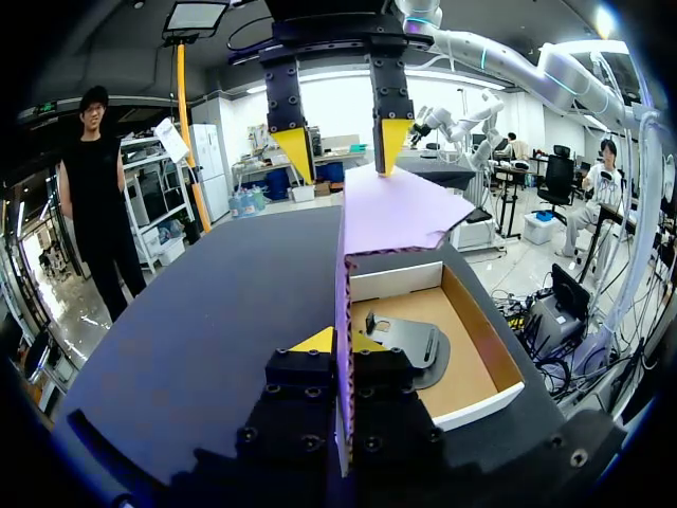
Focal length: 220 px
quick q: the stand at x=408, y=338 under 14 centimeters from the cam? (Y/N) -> N.
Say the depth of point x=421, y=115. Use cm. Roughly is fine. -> 178 centimeters.
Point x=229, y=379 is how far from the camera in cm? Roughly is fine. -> 19 centimeters.
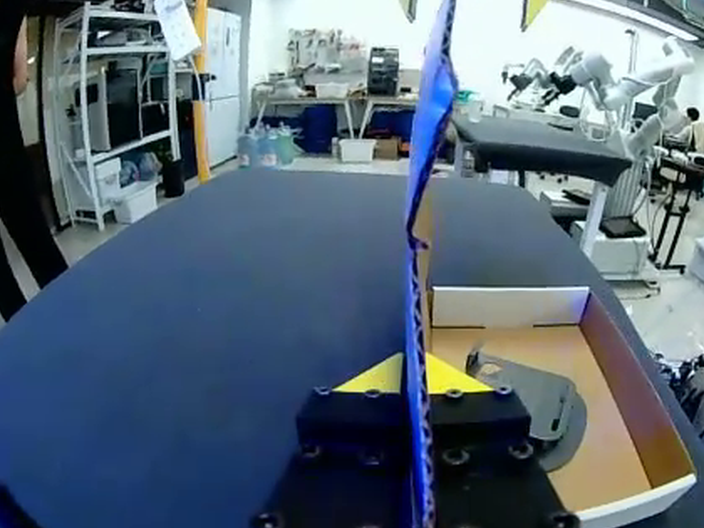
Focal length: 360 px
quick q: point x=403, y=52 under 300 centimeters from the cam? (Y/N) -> N.
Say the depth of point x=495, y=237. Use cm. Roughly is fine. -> 44 centimeters.
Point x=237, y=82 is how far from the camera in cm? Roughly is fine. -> 403 centimeters.
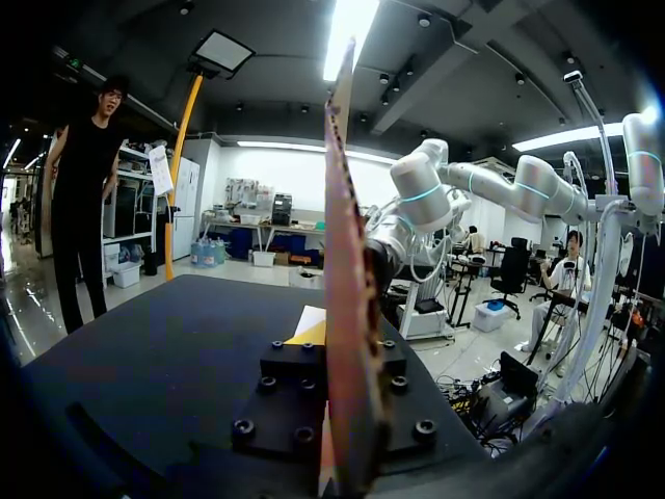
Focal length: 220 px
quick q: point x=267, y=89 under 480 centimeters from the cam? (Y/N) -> Y.
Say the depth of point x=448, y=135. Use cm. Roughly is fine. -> 407 centimeters.
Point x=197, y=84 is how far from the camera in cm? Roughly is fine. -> 72 centimeters.
